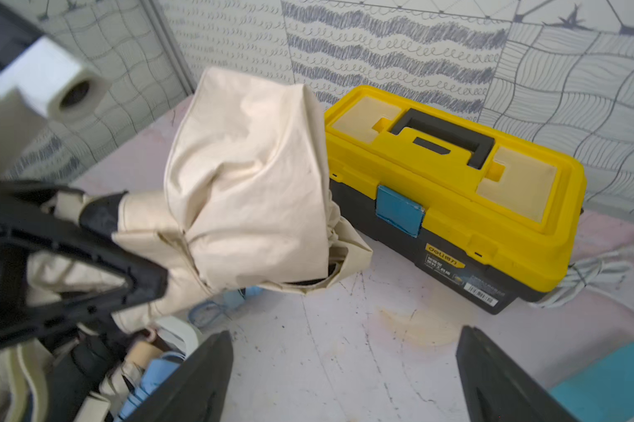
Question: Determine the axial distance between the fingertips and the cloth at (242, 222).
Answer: Still 0.050 m.

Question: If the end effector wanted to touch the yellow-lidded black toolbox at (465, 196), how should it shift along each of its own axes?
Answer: Go 0.138 m to the right, 0.061 m down and 0.215 m forward.

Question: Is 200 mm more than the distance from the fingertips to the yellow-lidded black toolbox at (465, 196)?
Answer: nope

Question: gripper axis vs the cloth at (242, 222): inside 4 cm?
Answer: nope

